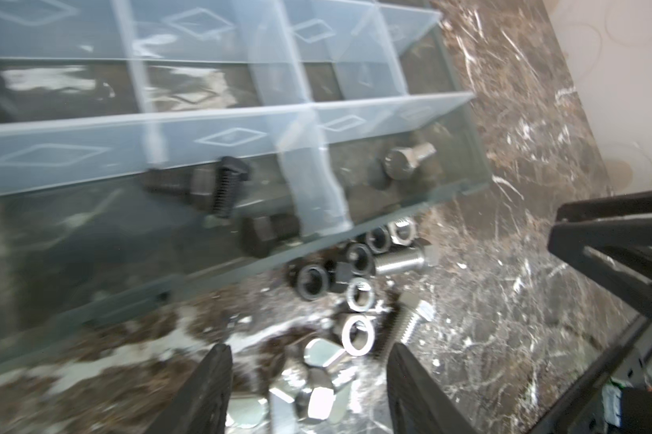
Operator: If the image is cropped to the columns between its left edge and the black screw located at (x=232, y=171)'s center, is the silver screw located at (x=403, y=159)'s center inside the crop?
Robot: no
Operator: A pointer held at the silver screw located at (x=403, y=159) should indicate the black screw located at (x=232, y=171). Which way in the image does it aim horizontally, left or right?
Robot: left
